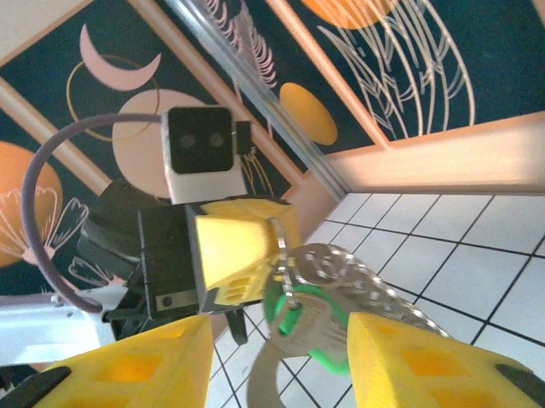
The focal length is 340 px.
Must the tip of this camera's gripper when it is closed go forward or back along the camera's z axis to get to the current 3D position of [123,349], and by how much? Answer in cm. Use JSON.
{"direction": "back", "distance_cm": 2.2}

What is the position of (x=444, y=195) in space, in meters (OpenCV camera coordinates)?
(0.303, -0.020, 0.587)

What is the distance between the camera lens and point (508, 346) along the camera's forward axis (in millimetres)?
336

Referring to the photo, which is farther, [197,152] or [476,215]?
[476,215]

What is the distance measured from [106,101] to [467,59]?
27.01 inches

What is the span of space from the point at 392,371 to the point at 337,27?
0.557m

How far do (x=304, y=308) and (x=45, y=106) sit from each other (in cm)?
79.2

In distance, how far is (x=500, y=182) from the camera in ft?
1.680

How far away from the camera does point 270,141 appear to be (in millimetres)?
866

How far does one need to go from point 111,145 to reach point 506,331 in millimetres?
767

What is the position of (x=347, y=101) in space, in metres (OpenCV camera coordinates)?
(0.143, -0.201, 0.637)

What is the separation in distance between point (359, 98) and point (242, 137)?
0.452 meters

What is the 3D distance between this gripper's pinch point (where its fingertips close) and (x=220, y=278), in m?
0.056

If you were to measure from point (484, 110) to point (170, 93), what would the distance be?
0.632 meters

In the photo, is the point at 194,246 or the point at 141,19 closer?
the point at 194,246

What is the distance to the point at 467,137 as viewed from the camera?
0.496 m

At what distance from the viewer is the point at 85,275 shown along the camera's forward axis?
0.735 m

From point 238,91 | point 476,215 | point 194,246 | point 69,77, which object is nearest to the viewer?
point 194,246

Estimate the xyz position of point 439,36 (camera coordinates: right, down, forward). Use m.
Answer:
(0.207, -0.211, 0.410)

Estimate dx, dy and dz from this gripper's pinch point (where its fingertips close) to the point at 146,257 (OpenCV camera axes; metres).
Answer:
(-0.073, -0.006, 0.096)

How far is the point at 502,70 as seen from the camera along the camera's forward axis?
387 millimetres

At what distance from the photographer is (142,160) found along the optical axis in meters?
0.765

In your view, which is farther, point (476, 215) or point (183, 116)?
point (476, 215)

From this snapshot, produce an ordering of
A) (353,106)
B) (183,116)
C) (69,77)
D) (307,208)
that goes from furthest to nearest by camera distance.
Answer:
1. (307,208)
2. (69,77)
3. (353,106)
4. (183,116)

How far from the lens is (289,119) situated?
2.779 feet

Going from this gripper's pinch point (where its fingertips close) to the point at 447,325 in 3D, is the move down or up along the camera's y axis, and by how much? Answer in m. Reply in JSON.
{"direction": "down", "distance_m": 0.108}

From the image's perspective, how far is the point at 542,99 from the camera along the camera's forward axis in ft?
1.243
